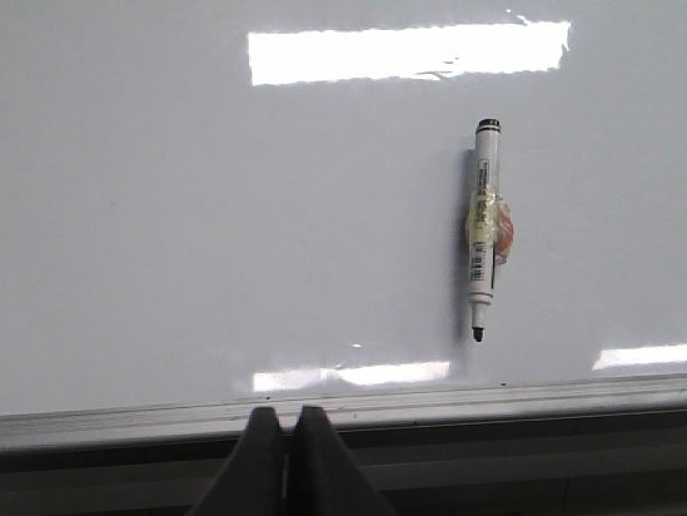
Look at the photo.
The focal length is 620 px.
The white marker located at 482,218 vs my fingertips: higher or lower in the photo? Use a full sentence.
In the photo, the white marker located at 482,218 appears higher than the fingertips.
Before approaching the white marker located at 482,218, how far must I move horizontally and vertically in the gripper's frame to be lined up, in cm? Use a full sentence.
The sideways and vertical offset from the gripper's axis to the white marker located at 482,218 is 11.6 cm right and 2.2 cm down.
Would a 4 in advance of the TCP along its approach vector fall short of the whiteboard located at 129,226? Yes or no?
Yes
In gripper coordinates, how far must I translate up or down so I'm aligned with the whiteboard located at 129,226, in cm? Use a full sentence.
The TCP, moving up or down in the gripper frame to center on the whiteboard located at 129,226, needs to go 2.7 cm down.
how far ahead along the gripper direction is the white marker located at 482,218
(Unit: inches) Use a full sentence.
The approach-axis offset between the TCP and the white marker located at 482,218 is 9.7 in.
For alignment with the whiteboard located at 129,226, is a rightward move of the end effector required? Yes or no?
No
